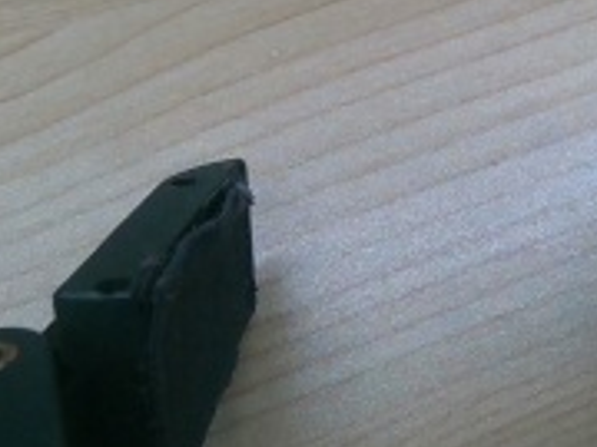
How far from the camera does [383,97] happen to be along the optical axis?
12.8cm

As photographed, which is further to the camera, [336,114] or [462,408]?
[336,114]

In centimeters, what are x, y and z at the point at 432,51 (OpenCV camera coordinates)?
(2.5, -3.2, 13.1)

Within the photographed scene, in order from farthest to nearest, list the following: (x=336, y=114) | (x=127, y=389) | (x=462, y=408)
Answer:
(x=336, y=114), (x=462, y=408), (x=127, y=389)

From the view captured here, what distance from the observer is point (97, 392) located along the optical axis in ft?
0.226

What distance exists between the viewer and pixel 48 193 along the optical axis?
0.412 ft

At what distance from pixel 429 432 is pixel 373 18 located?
7.6cm

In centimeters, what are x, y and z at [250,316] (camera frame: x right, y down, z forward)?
(-0.7, 1.4, 11.0)

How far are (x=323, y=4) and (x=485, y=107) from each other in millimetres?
38

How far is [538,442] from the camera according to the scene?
103 mm

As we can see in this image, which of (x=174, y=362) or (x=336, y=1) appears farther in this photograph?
(x=336, y=1)

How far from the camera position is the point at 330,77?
0.130 metres

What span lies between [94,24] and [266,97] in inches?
1.46

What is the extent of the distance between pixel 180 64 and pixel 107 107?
1.5 cm

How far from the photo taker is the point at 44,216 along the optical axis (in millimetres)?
124

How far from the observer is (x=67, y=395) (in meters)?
0.069

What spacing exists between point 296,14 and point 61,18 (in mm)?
44

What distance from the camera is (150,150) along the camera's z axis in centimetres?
12.7

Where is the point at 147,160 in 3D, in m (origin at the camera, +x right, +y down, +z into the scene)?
(-0.025, -0.011, 0.126)

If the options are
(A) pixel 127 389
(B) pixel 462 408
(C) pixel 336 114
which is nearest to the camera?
(A) pixel 127 389

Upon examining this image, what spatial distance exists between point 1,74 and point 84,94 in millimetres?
16

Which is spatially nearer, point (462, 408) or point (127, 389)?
point (127, 389)

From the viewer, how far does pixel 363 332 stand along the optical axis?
11.2 centimetres
